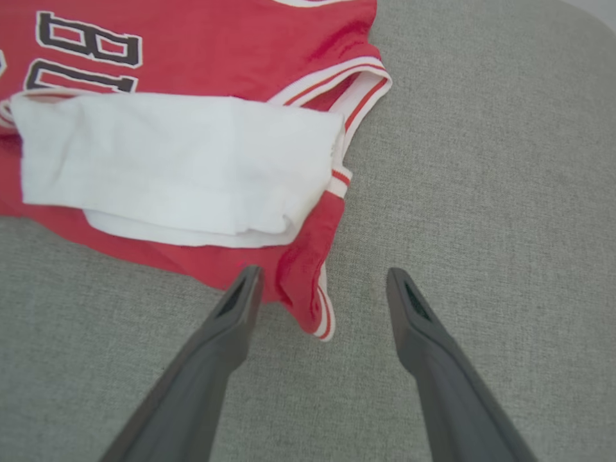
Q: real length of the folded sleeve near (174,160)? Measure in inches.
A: It comes to about 4.5 in.
